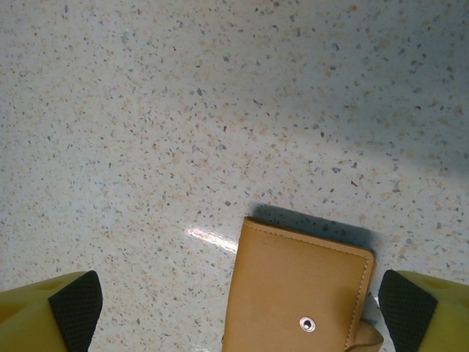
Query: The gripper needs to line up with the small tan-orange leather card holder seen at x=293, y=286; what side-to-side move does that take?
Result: Right: 3.2 cm.
